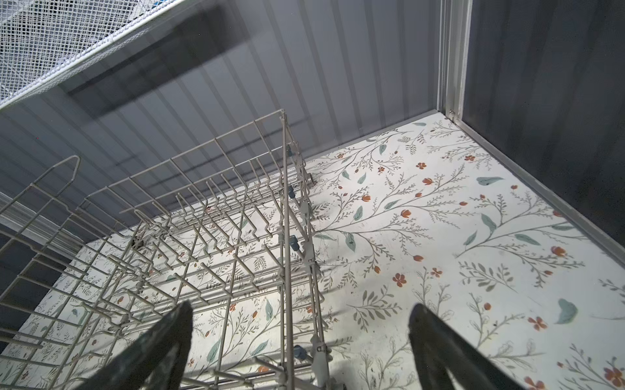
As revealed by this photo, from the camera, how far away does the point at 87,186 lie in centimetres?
61.9

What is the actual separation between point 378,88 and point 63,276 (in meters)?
0.99

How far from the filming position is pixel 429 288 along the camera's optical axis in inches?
10.82

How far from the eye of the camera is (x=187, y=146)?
0.56 meters

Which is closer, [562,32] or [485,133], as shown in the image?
[562,32]

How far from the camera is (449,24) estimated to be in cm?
41.3

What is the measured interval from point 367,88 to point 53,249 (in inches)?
41.90

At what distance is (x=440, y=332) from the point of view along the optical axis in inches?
3.00

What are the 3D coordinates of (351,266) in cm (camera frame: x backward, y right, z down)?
(-33.1, 7.4, 10.7)

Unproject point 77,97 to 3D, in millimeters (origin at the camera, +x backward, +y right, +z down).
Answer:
(-469, -484, -188)

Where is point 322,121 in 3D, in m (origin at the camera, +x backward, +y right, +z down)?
(-0.534, 0.048, -0.160)

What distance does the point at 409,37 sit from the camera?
1.430 feet

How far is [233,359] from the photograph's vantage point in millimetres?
305

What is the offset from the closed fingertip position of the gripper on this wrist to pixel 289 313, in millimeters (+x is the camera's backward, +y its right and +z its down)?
(-62, -10, 32)

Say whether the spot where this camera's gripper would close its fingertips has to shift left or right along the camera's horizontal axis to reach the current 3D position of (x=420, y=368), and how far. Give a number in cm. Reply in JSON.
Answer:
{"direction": "right", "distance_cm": 4.7}

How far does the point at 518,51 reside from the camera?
1.038 feet

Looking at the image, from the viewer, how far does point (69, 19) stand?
1.025ft

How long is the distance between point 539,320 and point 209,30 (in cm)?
60.9

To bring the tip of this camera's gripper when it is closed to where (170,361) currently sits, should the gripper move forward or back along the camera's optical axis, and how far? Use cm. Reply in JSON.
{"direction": "back", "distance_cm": 2.2}

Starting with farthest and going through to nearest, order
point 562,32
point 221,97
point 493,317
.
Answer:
point 221,97
point 562,32
point 493,317

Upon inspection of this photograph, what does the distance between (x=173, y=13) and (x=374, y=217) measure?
16.10 inches

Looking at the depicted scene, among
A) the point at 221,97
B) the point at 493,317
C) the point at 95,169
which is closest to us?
the point at 493,317

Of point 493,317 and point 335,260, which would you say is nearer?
point 493,317

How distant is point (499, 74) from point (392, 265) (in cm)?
34.9

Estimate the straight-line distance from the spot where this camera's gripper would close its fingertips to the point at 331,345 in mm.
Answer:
223

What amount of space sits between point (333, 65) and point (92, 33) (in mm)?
395

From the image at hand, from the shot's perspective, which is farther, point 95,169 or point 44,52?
point 95,169
